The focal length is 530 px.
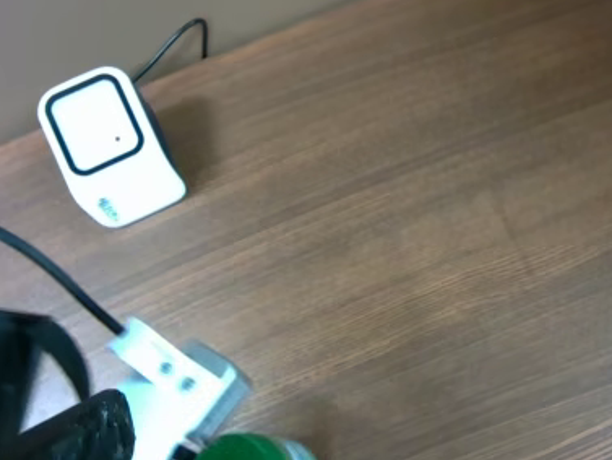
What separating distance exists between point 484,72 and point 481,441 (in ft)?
1.176

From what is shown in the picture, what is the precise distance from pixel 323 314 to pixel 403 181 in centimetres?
14.7

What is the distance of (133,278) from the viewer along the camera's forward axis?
528 mm

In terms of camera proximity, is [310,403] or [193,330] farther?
[193,330]

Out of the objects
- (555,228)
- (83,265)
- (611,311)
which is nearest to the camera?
(611,311)

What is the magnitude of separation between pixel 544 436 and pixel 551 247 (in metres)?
0.158

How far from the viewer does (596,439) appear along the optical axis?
37.5 centimetres

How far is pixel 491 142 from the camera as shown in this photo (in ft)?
1.621

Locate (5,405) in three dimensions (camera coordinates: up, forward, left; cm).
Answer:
(-6.7, 22.1, 11.4)

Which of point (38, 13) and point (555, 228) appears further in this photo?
point (38, 13)

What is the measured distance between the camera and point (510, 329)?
0.423 meters

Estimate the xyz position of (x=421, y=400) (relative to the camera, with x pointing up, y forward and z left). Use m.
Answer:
(-0.138, 0.419, -0.094)

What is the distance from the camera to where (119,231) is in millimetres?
553

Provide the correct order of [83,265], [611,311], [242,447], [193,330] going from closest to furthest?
[242,447], [611,311], [193,330], [83,265]

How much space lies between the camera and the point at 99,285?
0.533 m

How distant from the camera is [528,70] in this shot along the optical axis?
516 millimetres

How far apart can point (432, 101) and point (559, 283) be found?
0.731 feet

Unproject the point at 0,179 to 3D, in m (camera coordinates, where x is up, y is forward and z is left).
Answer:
(0.054, 0.615, 0.322)

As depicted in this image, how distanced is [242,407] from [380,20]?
42.9 centimetres

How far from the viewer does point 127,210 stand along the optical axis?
0.534 meters

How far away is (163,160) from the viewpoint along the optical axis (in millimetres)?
505

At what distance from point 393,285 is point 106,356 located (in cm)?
26.5
